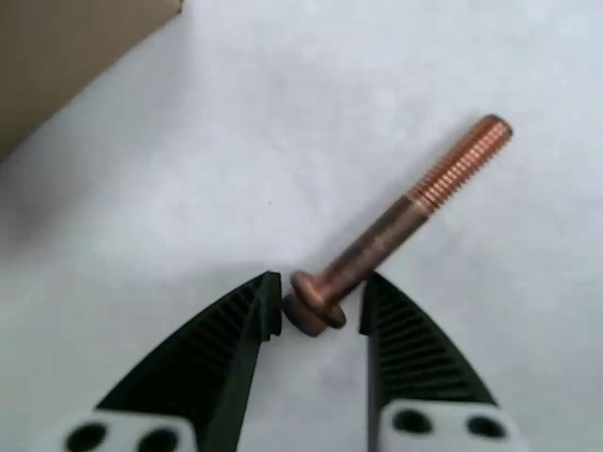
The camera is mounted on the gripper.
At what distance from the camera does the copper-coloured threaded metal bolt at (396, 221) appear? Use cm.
12.1 centimeters
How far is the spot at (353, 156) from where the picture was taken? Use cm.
11.9 centimeters
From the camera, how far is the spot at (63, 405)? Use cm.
14.8 centimeters
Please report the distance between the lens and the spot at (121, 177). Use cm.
12.4 centimeters
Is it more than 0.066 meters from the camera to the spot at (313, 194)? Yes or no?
Yes
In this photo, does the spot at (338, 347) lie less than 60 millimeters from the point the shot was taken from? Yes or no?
No
